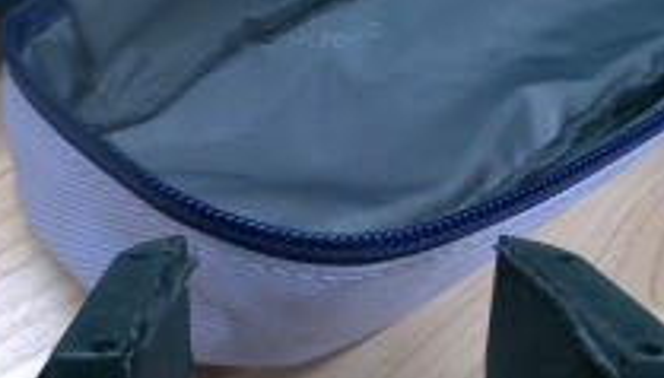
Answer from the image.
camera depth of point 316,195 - 165 mm
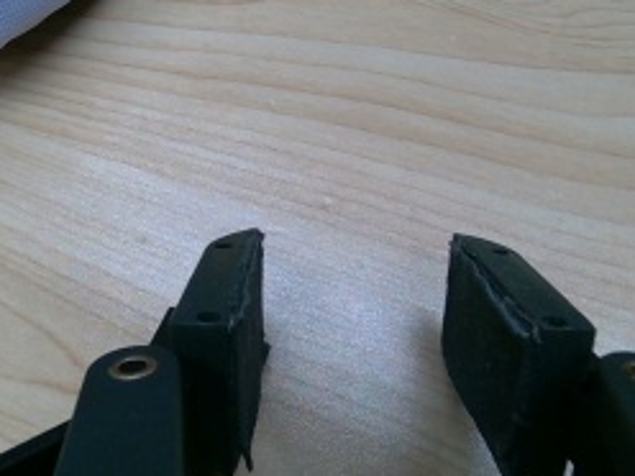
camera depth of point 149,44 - 155 mm
